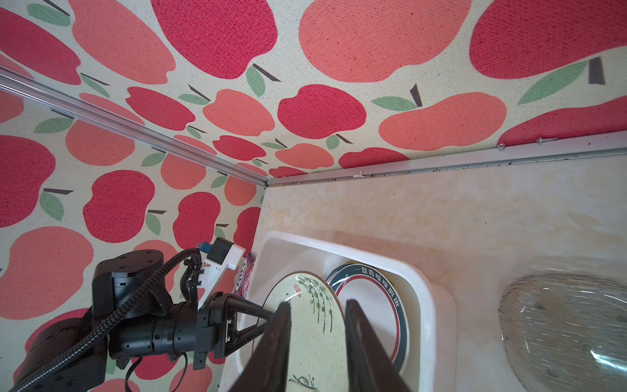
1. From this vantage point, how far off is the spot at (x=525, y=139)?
Approximately 35 cm.
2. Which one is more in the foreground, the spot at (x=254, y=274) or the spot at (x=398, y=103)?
The spot at (x=398, y=103).
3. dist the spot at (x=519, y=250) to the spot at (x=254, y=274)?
Approximately 43 cm.
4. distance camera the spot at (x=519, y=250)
Approximately 31 cm.
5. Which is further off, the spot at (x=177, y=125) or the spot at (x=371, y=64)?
The spot at (x=177, y=125).
